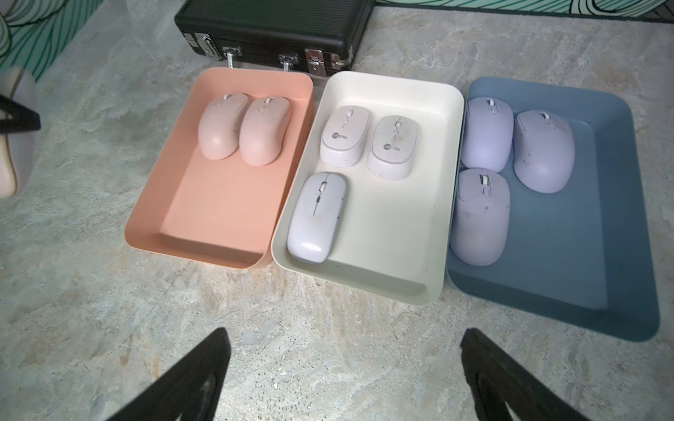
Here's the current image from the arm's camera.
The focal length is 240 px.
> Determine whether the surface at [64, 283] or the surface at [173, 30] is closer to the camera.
The surface at [64, 283].
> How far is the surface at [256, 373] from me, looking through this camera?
261 mm.
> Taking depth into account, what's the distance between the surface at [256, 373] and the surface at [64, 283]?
293 mm.
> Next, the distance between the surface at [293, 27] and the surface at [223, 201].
264 mm.
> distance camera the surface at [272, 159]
348 mm.
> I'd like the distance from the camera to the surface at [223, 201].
339 mm.
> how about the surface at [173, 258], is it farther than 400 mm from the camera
Nope.
